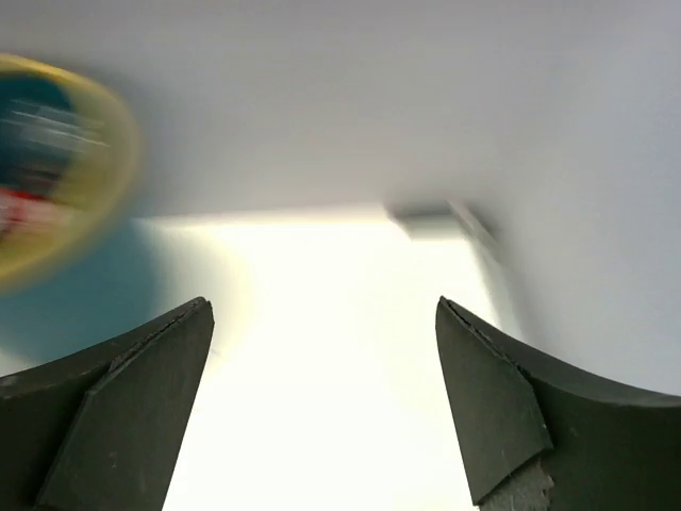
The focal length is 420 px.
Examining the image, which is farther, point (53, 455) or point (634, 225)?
point (634, 225)

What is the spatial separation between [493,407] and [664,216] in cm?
44.1

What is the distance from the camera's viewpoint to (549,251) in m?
0.60

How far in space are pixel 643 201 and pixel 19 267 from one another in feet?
1.88

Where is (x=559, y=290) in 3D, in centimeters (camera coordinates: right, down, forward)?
(30.5, 3.9, 57.8)

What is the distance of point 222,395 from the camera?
20.55 inches

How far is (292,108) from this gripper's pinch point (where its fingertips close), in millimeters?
394

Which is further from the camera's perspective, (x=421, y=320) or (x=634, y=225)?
(x=421, y=320)

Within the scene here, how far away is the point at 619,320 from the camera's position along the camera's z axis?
474mm

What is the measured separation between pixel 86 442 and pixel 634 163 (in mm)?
543

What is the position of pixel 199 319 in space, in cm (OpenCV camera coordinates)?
(-4.6, 1.9, 13.4)

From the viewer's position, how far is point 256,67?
440 mm

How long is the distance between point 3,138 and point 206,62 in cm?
22.0

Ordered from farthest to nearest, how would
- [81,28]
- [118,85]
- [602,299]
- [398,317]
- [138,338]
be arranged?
[398,317] > [602,299] > [118,85] > [81,28] > [138,338]

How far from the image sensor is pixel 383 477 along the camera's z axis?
490 mm

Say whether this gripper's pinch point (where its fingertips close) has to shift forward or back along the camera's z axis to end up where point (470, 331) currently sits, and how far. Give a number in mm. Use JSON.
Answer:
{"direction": "back", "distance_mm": 39}

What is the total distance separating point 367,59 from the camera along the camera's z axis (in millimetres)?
443

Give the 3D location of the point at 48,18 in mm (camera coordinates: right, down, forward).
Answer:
(-269, -223, 379)

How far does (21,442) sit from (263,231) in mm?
604

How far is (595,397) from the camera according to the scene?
6.4 centimetres

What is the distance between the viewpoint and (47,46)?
39.9 centimetres

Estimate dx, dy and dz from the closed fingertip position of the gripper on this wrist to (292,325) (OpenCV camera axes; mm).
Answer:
(-61, 71, 430)

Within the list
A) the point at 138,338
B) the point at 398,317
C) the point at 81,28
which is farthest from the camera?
the point at 398,317

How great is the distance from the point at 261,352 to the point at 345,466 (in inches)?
6.96

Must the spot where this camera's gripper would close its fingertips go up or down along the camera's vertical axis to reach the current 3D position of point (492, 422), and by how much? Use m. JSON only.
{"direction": "down", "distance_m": 0.020}

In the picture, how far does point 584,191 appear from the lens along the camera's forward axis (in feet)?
1.73
